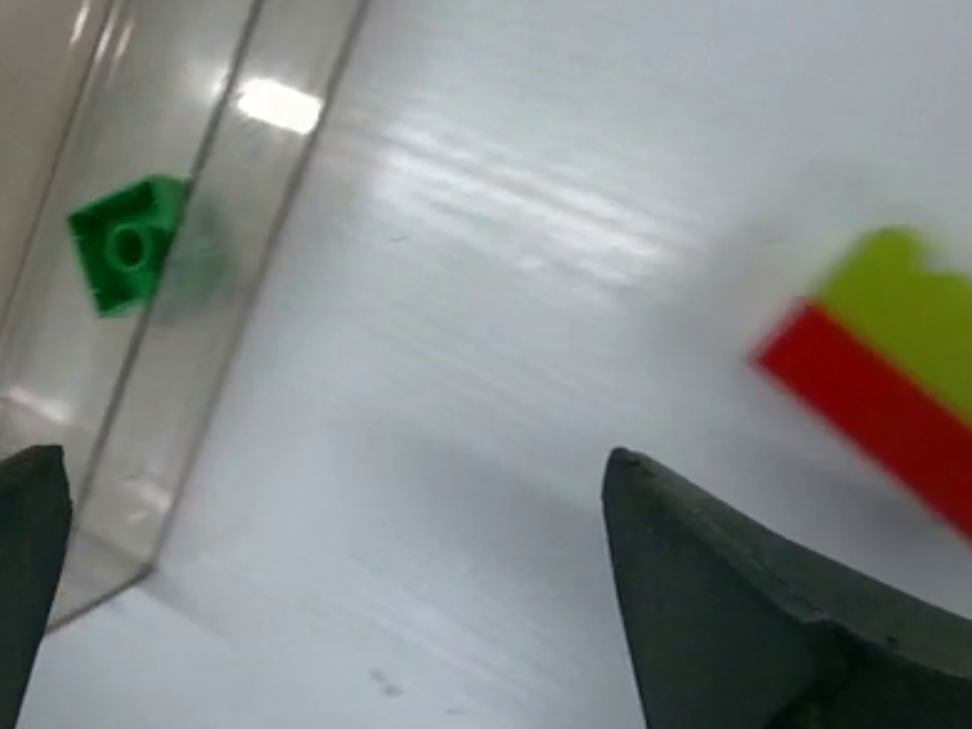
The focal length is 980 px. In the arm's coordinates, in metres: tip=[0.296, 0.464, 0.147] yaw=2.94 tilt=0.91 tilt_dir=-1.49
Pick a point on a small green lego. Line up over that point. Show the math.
Small green lego: at (125, 232)
Spot straight below the gripper: (508, 415)
Gap right in the image ≈ -0.103 m
Gap up in the image ≈ 0.050 m
Image right, in the arm's axes = (cos(yaw), sin(yaw)) = (cos(2.94), sin(2.94)) = (-0.980, 0.200)
Image up, in the arm's axes = (-sin(yaw), cos(yaw)) = (-0.200, -0.980)
Move = gap right × image right + gap up × image up = -0.103 × (-0.980, 0.200) + 0.050 × (-0.200, -0.980) = (0.091, -0.070) m
Target = tip + move = (0.296, 0.464) + (0.091, -0.070) = (0.387, 0.394) m
Length of the move = √(0.091² + (-0.070)²) = 0.115 m
Lined up already (within 0.02 m)? 0.115 ≥ 0.02, so no
